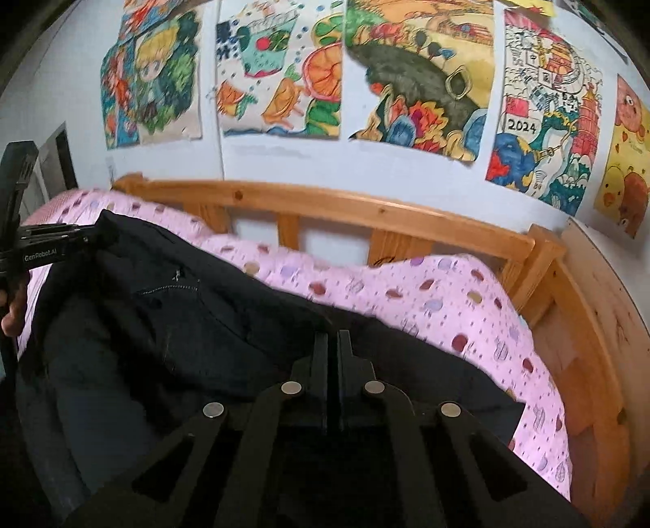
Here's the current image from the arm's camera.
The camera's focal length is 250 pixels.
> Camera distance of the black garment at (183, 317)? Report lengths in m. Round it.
0.15 m
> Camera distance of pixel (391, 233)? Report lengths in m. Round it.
0.43 m
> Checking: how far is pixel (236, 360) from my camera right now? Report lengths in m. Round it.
0.15 m
